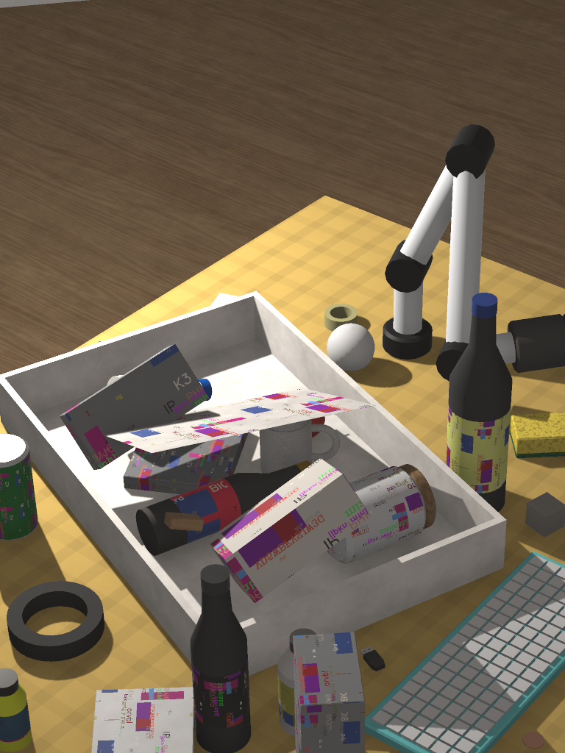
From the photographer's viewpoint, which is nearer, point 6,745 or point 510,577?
point 6,745

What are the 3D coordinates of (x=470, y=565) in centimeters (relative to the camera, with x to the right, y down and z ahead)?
(22.4, 22.5, 219.5)

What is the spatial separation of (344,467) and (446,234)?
197.8 centimetres

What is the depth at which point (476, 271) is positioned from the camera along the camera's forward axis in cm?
242.6

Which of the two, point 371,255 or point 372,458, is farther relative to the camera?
point 371,255

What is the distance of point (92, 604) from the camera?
2.16 meters

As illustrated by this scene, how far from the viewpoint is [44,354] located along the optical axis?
12.865 feet

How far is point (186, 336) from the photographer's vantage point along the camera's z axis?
2.58 meters

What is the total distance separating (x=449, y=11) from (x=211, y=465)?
3236 millimetres

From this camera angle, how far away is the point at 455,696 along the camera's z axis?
203.2 centimetres

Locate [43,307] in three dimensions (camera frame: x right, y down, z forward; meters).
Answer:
(-0.529, -0.154, 4.076)

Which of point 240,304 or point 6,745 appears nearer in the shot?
point 6,745

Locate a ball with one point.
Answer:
(351, 347)

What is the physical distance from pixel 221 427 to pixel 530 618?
439mm

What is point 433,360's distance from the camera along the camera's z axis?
2596mm

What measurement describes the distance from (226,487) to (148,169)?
7.949 feet

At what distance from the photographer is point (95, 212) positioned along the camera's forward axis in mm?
4417

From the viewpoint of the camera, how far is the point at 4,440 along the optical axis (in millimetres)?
2258
